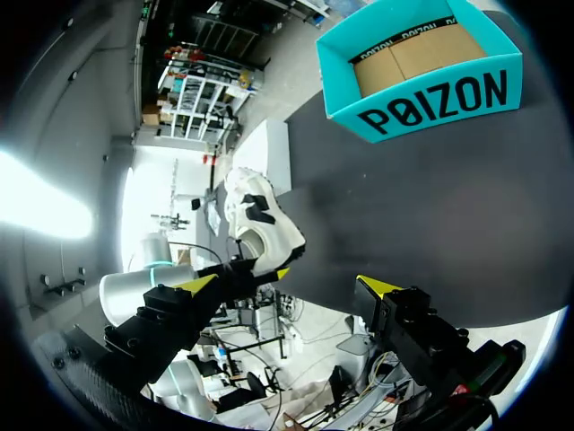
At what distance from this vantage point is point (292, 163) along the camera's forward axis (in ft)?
2.23

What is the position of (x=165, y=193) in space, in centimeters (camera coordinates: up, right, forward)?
(46.8, -319.1, 417.7)

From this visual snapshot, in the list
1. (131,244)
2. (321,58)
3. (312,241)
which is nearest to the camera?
(321,58)

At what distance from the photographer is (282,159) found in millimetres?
675

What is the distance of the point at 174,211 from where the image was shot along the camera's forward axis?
4.00 metres

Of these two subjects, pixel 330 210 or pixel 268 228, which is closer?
pixel 268 228

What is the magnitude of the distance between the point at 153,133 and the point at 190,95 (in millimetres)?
2090

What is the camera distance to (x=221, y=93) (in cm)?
363.1

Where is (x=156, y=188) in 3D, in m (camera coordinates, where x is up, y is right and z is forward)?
(0.610, -3.438, 4.064)

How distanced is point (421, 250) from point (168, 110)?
4.82m

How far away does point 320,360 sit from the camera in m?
1.46

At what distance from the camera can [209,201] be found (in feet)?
5.38

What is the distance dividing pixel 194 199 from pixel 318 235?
3296 millimetres

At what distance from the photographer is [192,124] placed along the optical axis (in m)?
4.28

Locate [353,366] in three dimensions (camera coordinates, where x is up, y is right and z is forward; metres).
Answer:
(-0.928, 0.390, 0.803)

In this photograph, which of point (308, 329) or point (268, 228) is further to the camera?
point (308, 329)

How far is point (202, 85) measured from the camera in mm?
2694

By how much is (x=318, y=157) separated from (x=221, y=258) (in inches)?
46.53

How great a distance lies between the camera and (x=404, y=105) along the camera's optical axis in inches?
9.44

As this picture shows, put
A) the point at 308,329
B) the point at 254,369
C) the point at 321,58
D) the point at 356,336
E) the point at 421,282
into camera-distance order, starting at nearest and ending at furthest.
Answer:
the point at 421,282 < the point at 321,58 < the point at 356,336 < the point at 308,329 < the point at 254,369

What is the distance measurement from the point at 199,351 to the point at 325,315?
183.83 inches

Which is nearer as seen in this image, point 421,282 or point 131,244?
point 421,282

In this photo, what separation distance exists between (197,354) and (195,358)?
0.545 ft
